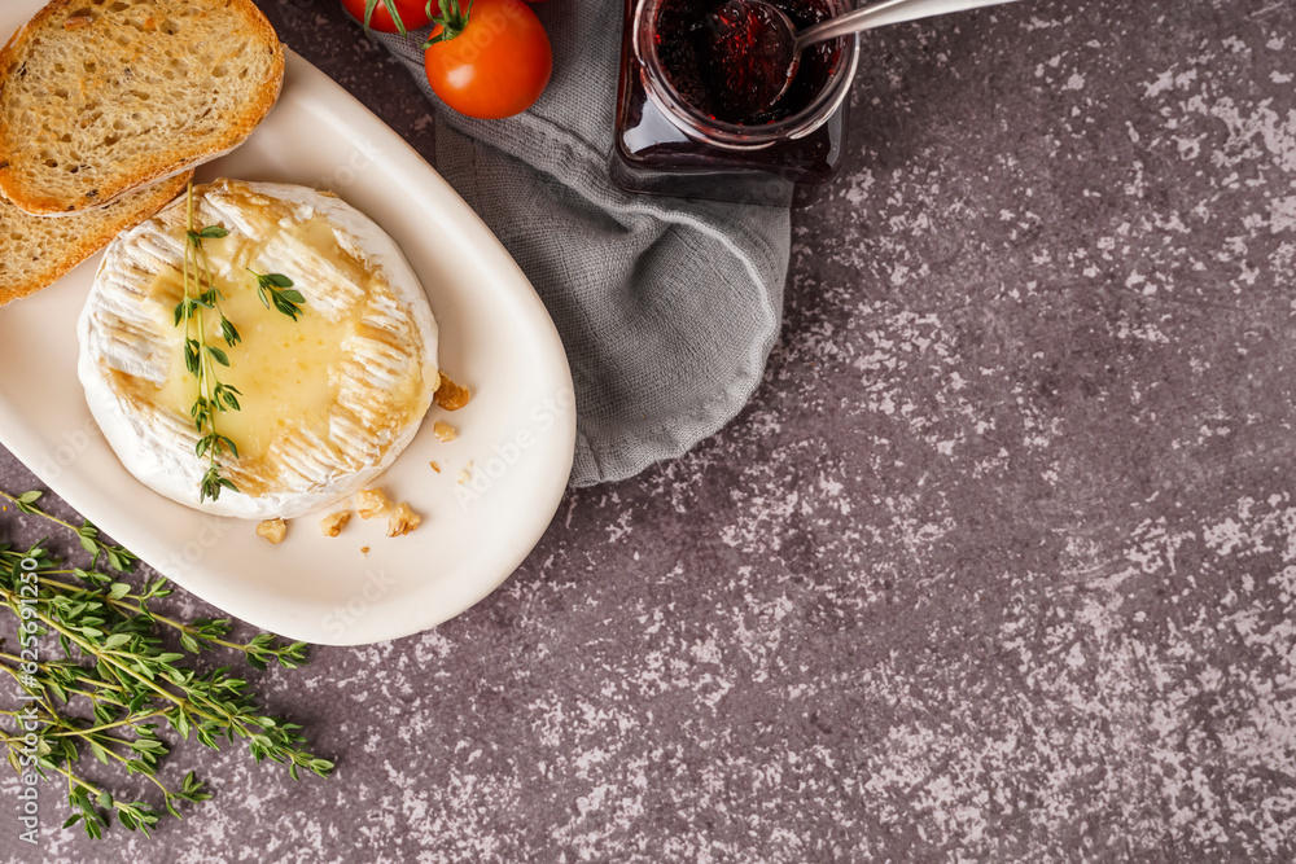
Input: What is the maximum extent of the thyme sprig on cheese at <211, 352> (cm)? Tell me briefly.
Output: Somewhere around 9.6 cm.
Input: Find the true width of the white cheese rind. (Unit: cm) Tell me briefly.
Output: roughly 11.1 cm
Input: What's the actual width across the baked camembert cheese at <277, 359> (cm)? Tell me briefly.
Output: Just about 11.1 cm.
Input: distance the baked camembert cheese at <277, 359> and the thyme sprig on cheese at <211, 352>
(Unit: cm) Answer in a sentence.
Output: They're about 2.0 cm apart.
